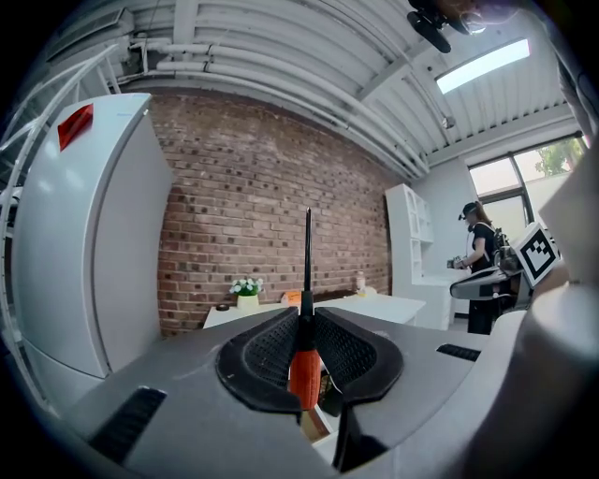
In the comparison between the screwdriver near 305,359 and the spot at 278,275, the closer to the camera is the screwdriver near 305,359.
In the comparison between the spot at 294,140 and the spot at 318,336, the closer to the camera is the spot at 318,336.
In the comparison between the spot at 313,176 and the spot at 217,165, the closer to the camera is the spot at 217,165.
In the comparison between the spot at 222,137 and the spot at 328,195, the closer to the camera is the spot at 222,137.
The actual distance between the spot at 278,275 and the spot at 328,195 is close to 31.7 in.
The distance separating the spot at 313,176 and the spot at 222,137 is roughly 31.6 in.
